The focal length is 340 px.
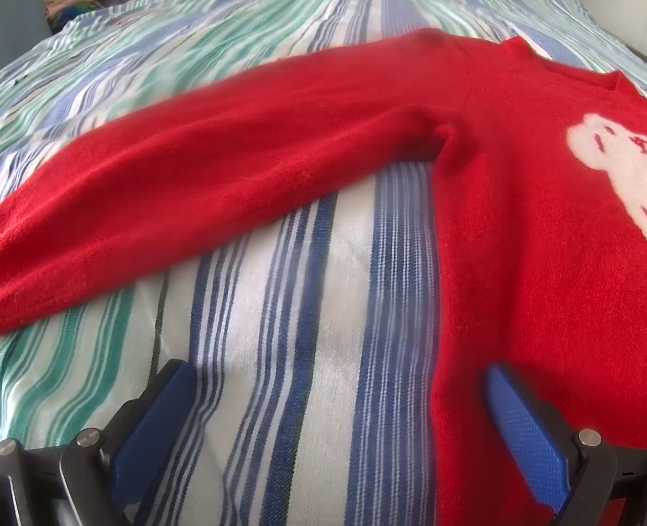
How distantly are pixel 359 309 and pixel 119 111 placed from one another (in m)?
0.204

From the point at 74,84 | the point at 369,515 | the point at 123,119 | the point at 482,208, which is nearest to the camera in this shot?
the point at 369,515

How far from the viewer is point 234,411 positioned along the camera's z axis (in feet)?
0.254

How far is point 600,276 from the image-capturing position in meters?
0.099

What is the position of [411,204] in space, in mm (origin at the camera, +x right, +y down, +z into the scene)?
(33, -22, 124)

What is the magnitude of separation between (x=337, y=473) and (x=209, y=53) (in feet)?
0.967

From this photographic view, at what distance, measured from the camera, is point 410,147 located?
0.143 m

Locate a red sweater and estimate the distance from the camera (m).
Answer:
(536, 244), 0.111 m

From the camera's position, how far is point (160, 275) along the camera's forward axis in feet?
0.336

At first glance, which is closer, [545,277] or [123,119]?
[545,277]

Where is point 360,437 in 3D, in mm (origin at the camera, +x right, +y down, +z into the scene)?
(9, 42, 75)

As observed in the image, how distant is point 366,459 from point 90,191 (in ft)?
0.462

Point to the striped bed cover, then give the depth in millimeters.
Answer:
(286,454), 72 millimeters

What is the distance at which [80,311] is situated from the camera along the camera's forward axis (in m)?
0.094

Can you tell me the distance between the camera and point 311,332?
0.092 meters

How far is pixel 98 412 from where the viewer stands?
0.239ft

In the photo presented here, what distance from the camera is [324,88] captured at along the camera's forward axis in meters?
0.171

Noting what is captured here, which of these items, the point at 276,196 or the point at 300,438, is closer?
the point at 300,438

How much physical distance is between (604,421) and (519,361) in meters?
0.039
